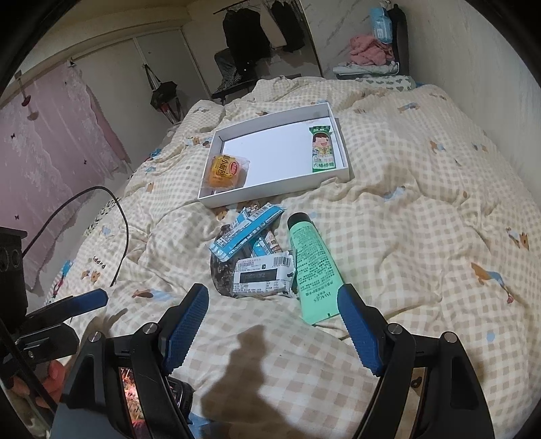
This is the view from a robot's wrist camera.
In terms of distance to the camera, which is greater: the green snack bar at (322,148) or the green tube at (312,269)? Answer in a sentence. My answer is the green snack bar.
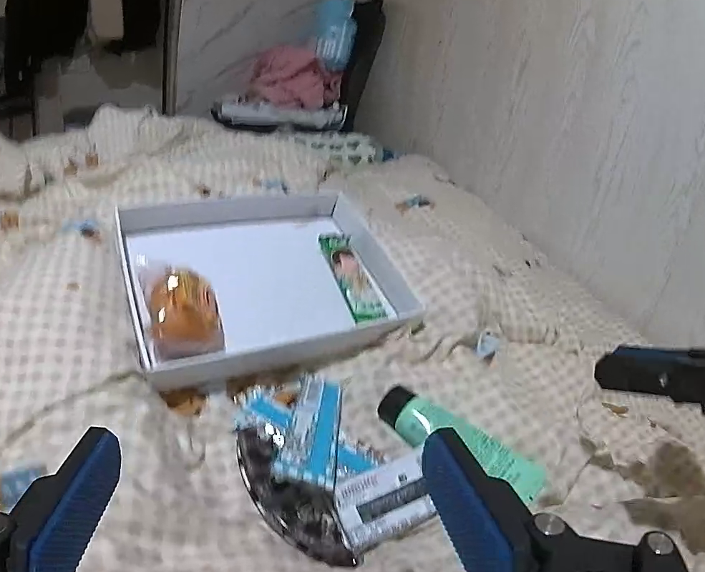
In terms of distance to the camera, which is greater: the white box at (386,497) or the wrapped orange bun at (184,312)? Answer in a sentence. My answer is the wrapped orange bun.
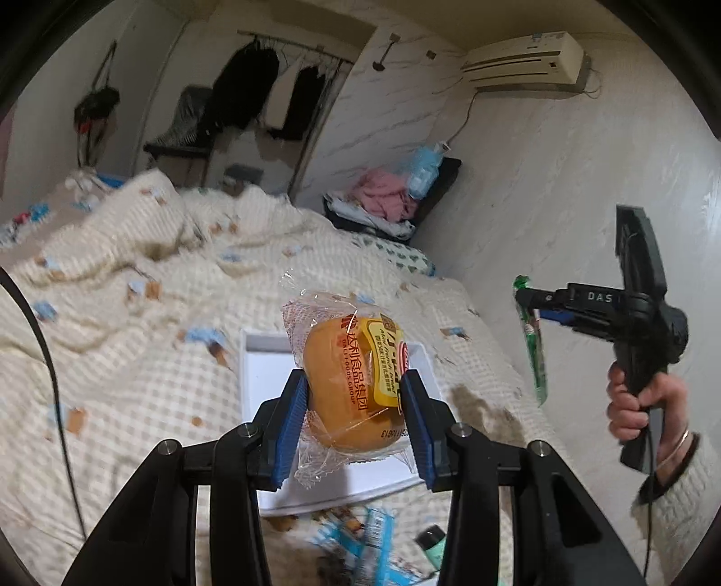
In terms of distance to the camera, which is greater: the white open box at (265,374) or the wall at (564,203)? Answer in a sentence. My answer is the wall.
